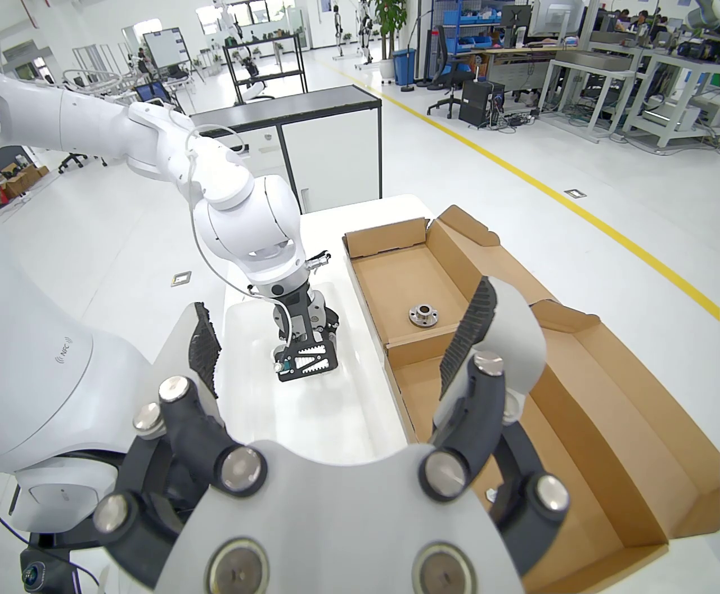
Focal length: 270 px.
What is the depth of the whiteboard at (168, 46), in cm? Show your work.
True size ≈ 53.7 cm
Endpoints: (150, 51), (184, 43)
Size in the image = √((184 - 150)² + (51 - 43)²) = 35 px
Distance from the camera = focal length × true size / size in the image = 270 × 53.7 / 35 = 414.3 cm
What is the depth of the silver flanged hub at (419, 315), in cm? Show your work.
True size ≈ 5.7 cm
Endpoints: (409, 315), (437, 315)
Size in the image = 437 - 409 = 28 px
Distance from the camera = focal length × true size / size in the image = 270 × 5.7 / 28 = 55.0 cm
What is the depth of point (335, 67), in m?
4.935
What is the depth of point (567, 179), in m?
2.145
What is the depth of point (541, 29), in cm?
287.2
